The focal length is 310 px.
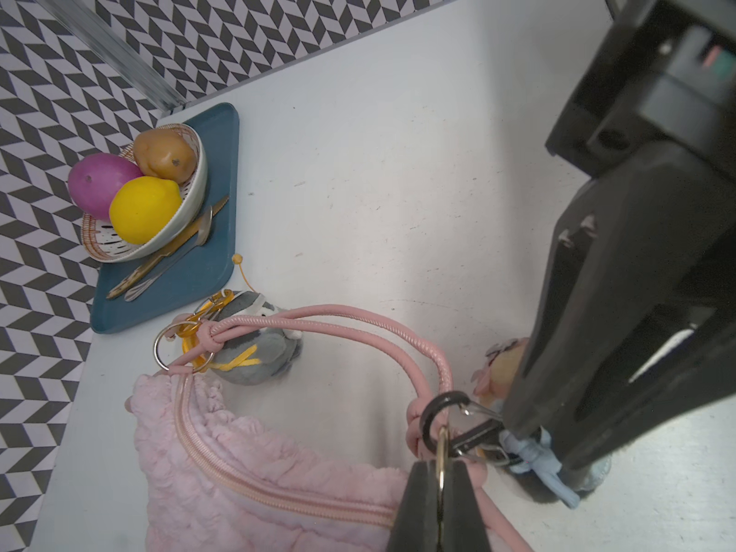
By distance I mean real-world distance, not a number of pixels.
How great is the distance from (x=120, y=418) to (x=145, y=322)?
103mm

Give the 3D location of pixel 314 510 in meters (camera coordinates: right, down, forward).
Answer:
(-0.022, 0.092, 0.130)

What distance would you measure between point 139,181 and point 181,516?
37.1cm

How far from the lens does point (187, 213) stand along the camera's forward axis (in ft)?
1.345

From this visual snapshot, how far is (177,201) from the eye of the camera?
0.414 meters

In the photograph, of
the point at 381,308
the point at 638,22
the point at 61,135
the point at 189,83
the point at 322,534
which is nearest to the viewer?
the point at 638,22

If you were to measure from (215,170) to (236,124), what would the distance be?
0.241ft

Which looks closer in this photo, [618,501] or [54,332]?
[618,501]

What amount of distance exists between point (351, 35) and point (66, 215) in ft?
1.501

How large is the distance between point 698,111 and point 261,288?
35.4cm

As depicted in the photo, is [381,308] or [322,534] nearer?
[322,534]

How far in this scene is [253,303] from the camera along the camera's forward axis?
0.953 ft

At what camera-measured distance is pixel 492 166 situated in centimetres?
28.7

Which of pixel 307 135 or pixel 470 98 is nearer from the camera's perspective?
pixel 470 98

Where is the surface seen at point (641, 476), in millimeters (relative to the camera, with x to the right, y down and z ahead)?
(174, 120, 171)

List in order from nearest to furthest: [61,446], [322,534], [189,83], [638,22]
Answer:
[638,22], [322,534], [61,446], [189,83]

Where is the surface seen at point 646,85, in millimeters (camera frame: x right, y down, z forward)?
(59, -38, 59)

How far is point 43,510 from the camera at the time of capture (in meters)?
0.388

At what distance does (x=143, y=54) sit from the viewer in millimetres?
542

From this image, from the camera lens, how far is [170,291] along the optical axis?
0.415 m

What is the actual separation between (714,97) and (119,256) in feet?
1.714

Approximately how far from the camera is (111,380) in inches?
16.20

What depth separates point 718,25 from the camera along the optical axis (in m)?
0.054
